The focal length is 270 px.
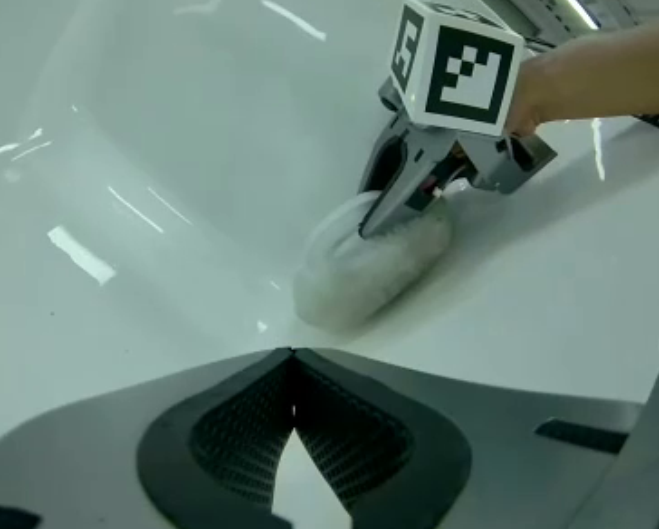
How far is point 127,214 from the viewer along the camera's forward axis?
28.6cm

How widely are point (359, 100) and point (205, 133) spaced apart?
0.186 m

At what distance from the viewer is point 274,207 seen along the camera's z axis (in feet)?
1.068

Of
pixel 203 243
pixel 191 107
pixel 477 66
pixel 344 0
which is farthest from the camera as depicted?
pixel 203 243

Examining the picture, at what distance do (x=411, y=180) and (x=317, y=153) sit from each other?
0.440 ft

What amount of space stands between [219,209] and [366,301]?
0.210m

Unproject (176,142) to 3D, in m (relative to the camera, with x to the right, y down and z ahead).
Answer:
(-0.189, -0.149, 0.284)

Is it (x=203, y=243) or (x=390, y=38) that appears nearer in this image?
(x=390, y=38)

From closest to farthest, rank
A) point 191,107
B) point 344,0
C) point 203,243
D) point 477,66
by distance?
point 477,66 < point 344,0 < point 191,107 < point 203,243

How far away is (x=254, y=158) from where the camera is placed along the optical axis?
298 mm

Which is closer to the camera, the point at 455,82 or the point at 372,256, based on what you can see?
the point at 455,82

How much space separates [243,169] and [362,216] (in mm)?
161

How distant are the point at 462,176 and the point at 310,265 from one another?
15.5 cm

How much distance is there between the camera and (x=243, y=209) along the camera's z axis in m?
0.326

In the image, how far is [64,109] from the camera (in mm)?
233

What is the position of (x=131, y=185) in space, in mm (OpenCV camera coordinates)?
(-257, -97, 290)

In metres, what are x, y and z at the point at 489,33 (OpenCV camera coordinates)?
(0.097, -0.124, 0.114)

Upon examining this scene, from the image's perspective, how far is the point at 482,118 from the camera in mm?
149

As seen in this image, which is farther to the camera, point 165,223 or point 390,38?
point 165,223

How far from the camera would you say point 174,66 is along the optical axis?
240 millimetres

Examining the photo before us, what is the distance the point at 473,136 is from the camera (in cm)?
16.9

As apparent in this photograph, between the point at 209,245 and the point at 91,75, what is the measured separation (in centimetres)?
29.5

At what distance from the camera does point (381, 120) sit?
0.276 meters
